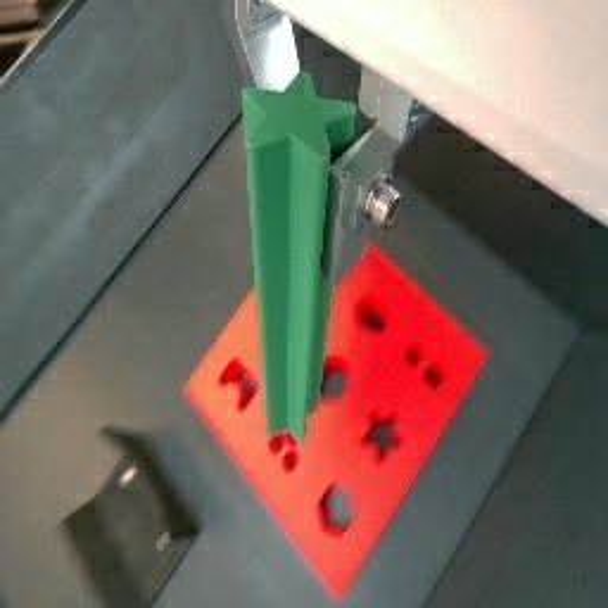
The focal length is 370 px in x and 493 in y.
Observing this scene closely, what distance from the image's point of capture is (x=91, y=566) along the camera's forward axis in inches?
15.83

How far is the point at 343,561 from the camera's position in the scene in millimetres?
345

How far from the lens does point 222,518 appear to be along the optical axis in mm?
421

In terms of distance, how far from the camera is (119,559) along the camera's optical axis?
41.8cm

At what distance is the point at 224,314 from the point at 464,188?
315mm

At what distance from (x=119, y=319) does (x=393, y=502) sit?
0.394 m

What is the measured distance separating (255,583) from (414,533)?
0.175 meters

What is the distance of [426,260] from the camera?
17.99 inches

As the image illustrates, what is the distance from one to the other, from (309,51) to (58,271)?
1.340ft

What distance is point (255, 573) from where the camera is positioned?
1.314ft

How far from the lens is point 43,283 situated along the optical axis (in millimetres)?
497

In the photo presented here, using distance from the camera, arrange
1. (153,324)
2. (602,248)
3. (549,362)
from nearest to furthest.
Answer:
(602,248) < (549,362) < (153,324)

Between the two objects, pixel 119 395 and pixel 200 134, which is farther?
pixel 200 134

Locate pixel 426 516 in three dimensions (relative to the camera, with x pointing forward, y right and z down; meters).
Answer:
(0.386, 0.135, 0.167)

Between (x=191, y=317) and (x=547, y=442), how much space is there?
0.421m

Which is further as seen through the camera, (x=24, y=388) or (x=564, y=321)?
(x=24, y=388)

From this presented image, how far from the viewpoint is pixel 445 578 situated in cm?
36.3

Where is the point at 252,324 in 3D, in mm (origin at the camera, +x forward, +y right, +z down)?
(421, -50, 17)

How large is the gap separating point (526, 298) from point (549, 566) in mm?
213

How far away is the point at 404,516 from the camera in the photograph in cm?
38.9

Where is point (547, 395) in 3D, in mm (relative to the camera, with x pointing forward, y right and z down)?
(392, 267, 73)

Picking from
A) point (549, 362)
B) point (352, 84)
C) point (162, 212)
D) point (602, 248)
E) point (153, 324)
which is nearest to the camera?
point (602, 248)
